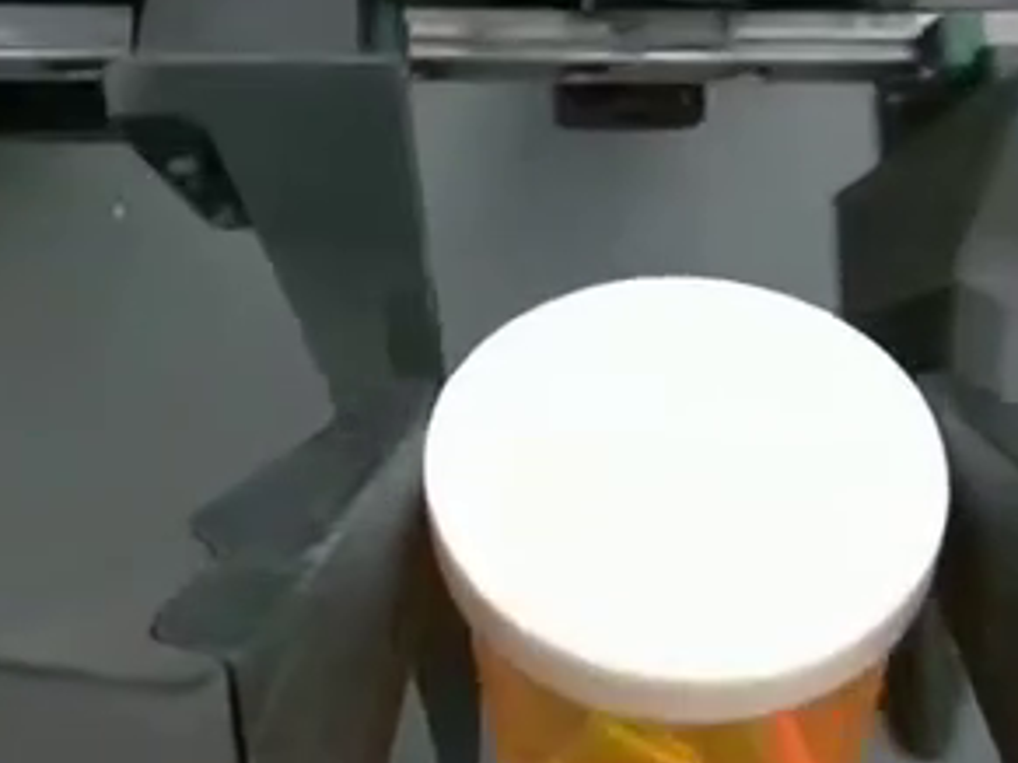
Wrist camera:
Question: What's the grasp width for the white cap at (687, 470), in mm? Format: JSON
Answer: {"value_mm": 41}

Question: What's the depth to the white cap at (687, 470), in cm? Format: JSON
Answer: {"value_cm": 9}

